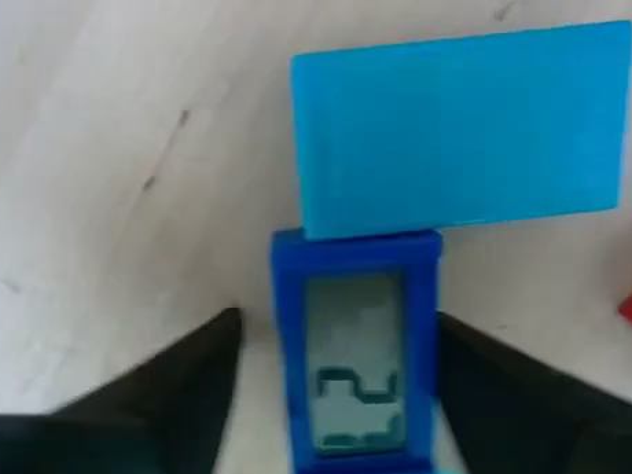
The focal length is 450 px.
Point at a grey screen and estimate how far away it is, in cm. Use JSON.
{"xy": [356, 345], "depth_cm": 8.0}
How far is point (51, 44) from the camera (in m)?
0.073
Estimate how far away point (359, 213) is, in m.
0.067
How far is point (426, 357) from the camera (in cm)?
8.1
